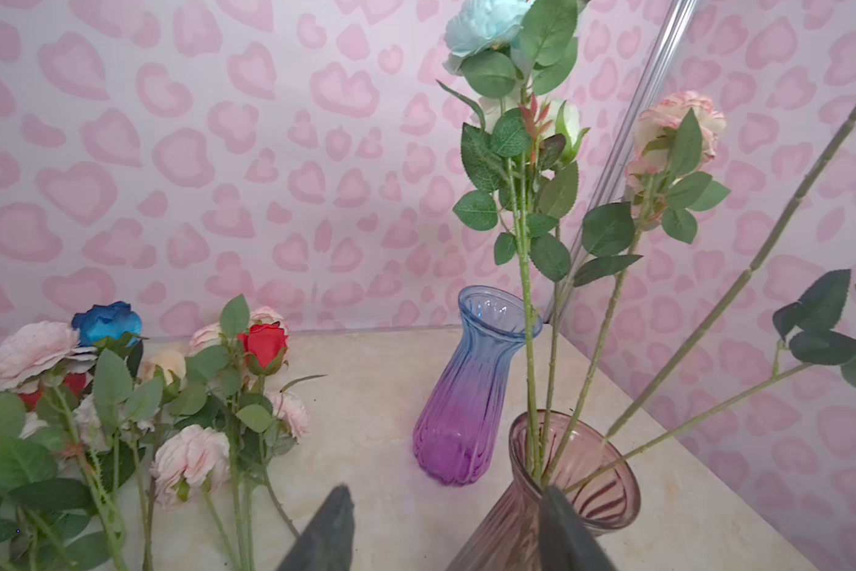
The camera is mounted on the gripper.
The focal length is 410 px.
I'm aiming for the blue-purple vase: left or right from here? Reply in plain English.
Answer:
Right!
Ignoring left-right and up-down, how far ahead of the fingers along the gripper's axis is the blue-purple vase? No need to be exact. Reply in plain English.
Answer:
About 300mm, forward only.
